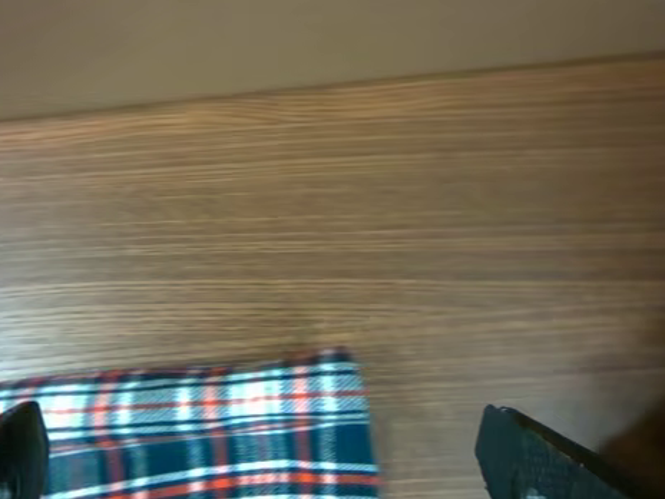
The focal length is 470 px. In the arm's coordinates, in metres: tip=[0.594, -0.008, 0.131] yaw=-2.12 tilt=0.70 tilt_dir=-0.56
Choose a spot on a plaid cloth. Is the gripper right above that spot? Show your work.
Plaid cloth: at (197, 439)
Going straight down, the gripper lands at: (273, 407)
Gap right in the picture ≈ -0.036 m
Gap up in the picture ≈ -0.016 m
Picture right, in the arm's axes = (cos(yaw), sin(yaw)) = (cos(-2.12), sin(-2.12)) = (-0.522, -0.853)
Picture up, in the arm's axes = (-sin(yaw), cos(yaw)) = (0.853, -0.522)
Move = gap right × picture right + gap up × picture up = -0.036 × (-0.522, -0.853) + (-0.016) × (0.853, -0.522) = (0.005, 0.039) m
Goal = tip + move = (0.594, -0.008) + (0.005, 0.039) = (0.599, 0.031) m
Length of the move = √(0.005² + 0.039²) = 0.039 m
Lined up (within 0.02 m)? 0.039 ≥ 0.02, so no
